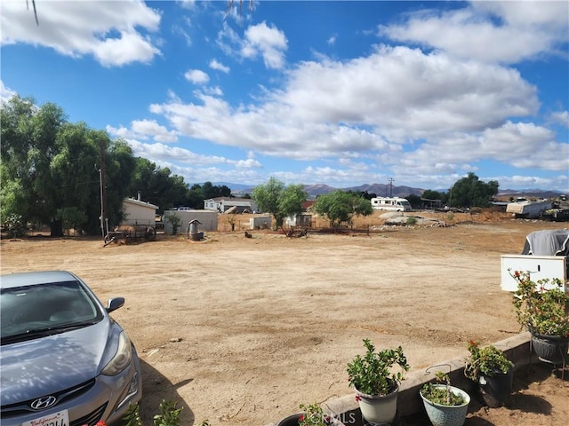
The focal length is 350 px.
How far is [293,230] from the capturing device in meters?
30.6

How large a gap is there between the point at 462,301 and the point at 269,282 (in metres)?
5.34

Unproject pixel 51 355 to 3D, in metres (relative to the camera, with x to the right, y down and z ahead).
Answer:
(-2.07, 1.27, 3.12)

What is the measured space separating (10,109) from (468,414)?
3551cm

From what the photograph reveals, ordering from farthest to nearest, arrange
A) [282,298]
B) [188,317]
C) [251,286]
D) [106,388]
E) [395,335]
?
1. [251,286]
2. [282,298]
3. [188,317]
4. [395,335]
5. [106,388]

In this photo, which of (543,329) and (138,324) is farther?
(138,324)

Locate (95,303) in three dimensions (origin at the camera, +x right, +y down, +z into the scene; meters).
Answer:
(-2.27, 1.09, 4.22)

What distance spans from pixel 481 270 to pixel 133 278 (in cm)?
1276

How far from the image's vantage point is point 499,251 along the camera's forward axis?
20.8 metres

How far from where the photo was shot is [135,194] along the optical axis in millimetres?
52406

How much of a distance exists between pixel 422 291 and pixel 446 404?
22.1ft

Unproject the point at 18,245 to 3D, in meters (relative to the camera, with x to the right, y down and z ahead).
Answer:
(-16.07, 1.96, 21.23)

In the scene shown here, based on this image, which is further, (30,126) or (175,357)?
(30,126)

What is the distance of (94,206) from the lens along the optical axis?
28875 millimetres

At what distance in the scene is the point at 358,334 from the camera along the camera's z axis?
6117 mm

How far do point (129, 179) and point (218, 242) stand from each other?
551 inches

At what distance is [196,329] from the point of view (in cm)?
638

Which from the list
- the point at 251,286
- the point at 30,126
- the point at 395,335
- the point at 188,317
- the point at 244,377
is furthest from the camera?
the point at 30,126

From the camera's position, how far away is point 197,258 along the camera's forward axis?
1656cm

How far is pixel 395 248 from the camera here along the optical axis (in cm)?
2191

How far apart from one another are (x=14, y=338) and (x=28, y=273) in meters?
1.55

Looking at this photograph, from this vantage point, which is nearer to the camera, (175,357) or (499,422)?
(499,422)

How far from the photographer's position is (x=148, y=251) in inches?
758
